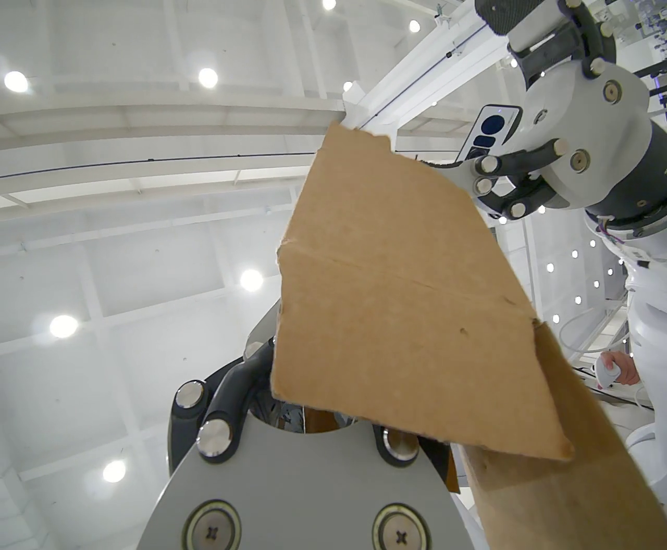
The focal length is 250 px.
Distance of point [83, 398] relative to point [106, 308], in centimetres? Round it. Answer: 111
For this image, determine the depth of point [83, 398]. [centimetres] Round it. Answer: 284
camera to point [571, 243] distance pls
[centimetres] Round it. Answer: 452
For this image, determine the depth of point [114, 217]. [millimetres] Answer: 3043
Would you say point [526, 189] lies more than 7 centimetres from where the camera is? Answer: yes
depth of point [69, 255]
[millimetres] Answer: 3030
